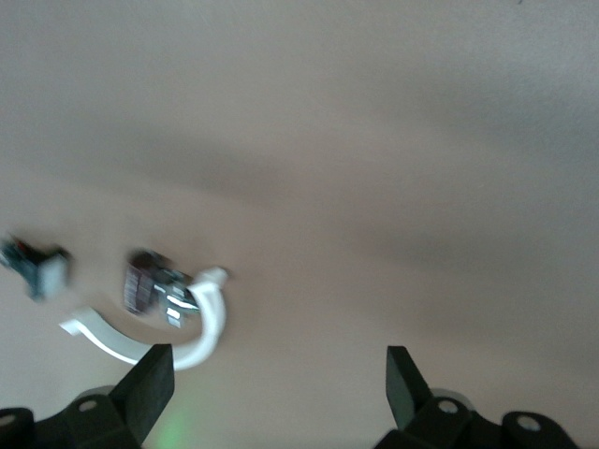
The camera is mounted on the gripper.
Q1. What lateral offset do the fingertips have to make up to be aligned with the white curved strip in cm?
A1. That's 22.3 cm left.

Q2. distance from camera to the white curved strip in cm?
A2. It's roughly 38.8 cm from the lens.

